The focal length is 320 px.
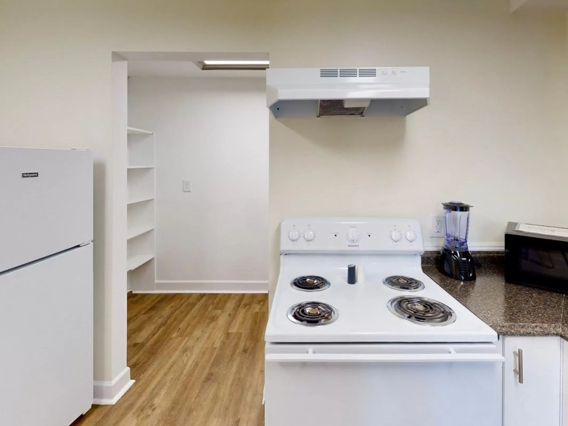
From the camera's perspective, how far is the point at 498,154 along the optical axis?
5.49ft

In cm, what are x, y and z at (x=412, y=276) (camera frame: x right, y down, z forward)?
(63, 31, 153)

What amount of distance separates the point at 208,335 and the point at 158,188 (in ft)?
5.76

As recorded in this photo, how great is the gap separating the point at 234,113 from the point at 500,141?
8.47 feet

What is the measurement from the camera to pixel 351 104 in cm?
140

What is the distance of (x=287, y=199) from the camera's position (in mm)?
1805

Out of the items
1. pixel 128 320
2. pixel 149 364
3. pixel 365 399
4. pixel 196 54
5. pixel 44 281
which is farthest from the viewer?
pixel 128 320

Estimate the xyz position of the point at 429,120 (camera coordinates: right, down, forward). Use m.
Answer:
(0.79, -0.50, 1.70)

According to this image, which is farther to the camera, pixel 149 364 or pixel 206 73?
pixel 206 73

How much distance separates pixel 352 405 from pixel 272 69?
1269mm

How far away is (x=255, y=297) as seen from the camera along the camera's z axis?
3517mm

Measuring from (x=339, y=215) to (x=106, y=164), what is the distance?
4.34 ft

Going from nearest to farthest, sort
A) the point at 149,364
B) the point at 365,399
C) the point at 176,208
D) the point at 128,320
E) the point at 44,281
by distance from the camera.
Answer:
the point at 365,399
the point at 44,281
the point at 149,364
the point at 128,320
the point at 176,208

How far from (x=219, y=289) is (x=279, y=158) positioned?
7.56 feet

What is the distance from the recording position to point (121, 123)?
192 cm

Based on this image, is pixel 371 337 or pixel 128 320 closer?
pixel 371 337

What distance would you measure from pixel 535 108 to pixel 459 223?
776mm

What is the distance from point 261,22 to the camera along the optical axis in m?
1.76

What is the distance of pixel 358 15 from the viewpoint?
67.7 inches

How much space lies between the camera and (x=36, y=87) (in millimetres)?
1887

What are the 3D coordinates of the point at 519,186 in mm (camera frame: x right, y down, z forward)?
(1278, -141, 1666)

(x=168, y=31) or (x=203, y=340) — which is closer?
(x=168, y=31)

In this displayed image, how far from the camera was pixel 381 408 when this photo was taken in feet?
3.29
